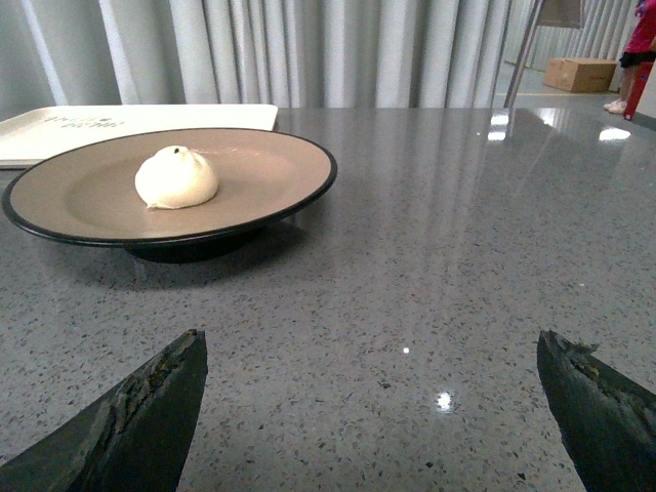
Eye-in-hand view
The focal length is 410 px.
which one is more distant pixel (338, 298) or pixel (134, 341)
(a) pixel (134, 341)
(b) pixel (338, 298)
b
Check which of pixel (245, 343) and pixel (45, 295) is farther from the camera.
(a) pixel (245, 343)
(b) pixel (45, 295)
b
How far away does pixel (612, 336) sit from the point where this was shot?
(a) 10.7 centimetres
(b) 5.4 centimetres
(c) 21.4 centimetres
c
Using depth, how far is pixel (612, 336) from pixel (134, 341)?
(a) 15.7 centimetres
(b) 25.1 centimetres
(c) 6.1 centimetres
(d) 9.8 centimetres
b
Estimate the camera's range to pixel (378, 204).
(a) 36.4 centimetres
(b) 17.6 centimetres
a
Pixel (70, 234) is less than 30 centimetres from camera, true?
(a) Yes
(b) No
a
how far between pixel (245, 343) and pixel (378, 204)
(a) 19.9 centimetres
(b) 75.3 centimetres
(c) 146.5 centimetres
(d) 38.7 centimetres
a
